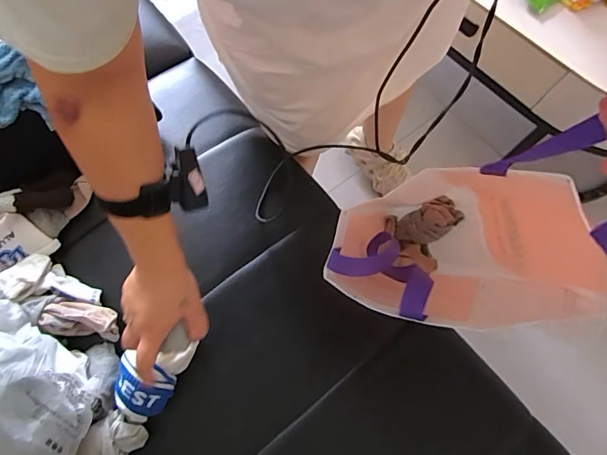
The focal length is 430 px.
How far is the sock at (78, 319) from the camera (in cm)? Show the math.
Endpoints: (38, 318), (118, 328)
Actual span ~ 11.2 cm
Span in the image = sqrt((118 - 38)**2 + (328 - 318)**2) = 81 px
Depth = focal length * actual span / span in the image = 430 * 11.2 / 81 = 59.5 cm
